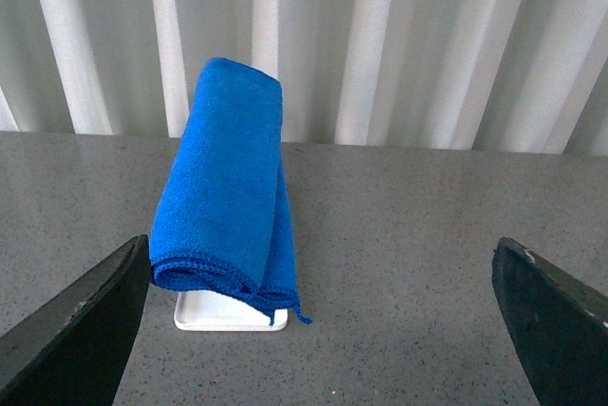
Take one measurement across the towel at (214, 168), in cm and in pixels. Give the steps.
Actual size ≈ 27.2 cm
Endpoints: (202, 69), (234, 331)
Size in pixels = √((234 - 202)² + (331 - 69)²) = 264 px
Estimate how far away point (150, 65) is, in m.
0.664
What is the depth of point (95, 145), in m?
0.683
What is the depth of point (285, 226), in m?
0.372
